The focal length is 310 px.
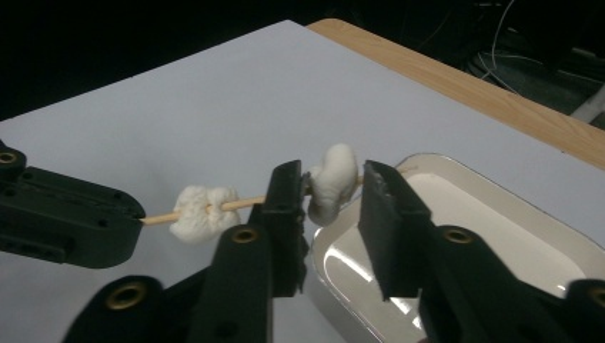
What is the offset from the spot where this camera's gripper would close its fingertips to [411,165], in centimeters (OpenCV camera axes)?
(8.2, -1.2, 14.4)

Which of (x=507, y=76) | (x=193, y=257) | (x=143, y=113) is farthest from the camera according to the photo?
(x=507, y=76)

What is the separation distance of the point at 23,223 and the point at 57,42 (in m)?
0.46

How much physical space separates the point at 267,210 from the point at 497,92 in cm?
41.3

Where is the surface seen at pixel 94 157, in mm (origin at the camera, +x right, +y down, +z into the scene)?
(-193, -12, 288)

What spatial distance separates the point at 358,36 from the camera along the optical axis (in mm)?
492

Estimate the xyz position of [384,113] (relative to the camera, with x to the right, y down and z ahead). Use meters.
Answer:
(0.087, -0.060, 0.326)

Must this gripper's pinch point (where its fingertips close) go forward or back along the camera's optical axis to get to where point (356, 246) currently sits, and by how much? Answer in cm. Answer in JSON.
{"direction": "forward", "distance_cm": 10.8}

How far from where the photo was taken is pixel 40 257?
9.9 centimetres

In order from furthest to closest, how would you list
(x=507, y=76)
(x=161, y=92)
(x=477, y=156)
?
1. (x=507, y=76)
2. (x=161, y=92)
3. (x=477, y=156)

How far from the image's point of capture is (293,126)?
31.4 cm

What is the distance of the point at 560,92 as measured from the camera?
4.681 ft

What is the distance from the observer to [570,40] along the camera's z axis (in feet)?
4.13

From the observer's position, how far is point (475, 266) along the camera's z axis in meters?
0.06

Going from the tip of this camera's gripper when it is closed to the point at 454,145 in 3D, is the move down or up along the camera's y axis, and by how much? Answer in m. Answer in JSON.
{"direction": "up", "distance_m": 0.031}

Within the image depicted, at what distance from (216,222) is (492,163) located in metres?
0.27

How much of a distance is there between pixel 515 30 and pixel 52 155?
78.95 inches

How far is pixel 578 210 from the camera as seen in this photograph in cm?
23.9

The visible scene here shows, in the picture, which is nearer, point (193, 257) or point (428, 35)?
point (193, 257)

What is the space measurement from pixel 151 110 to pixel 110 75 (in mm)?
201

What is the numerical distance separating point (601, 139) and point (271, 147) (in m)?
0.34

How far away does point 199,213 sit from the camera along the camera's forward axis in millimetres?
107

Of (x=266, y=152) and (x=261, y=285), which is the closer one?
(x=261, y=285)

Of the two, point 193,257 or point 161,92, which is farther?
point 161,92

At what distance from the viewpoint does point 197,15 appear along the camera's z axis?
1.710 feet

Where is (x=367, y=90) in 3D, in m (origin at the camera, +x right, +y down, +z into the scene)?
(0.075, -0.092, 0.355)

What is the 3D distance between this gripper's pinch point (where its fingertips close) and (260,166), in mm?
171
